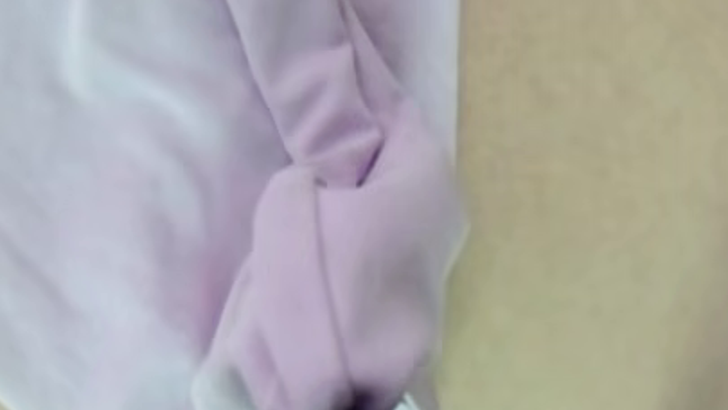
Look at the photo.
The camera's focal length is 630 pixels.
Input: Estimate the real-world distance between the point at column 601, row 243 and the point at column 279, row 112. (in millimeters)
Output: ~155 millimeters
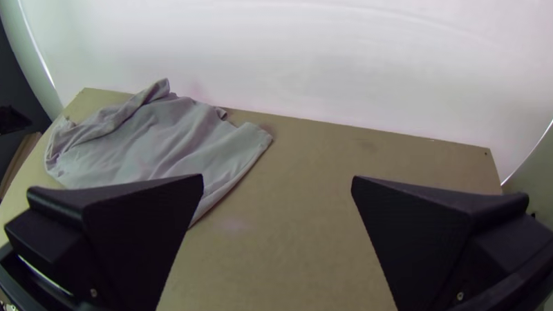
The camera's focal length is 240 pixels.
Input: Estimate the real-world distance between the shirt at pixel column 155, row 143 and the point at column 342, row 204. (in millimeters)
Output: ~368 millimeters
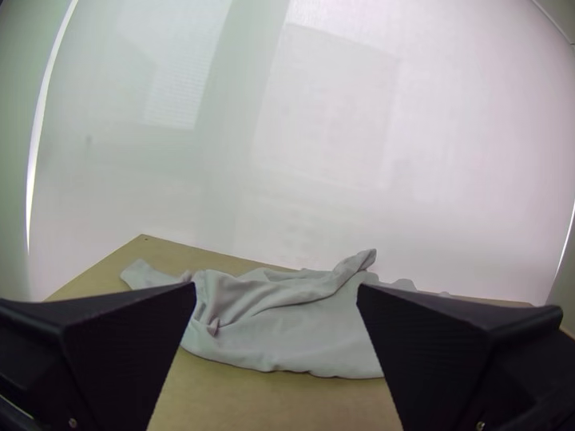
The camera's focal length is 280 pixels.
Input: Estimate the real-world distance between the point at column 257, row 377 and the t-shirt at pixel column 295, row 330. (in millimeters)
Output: ~101 millimeters
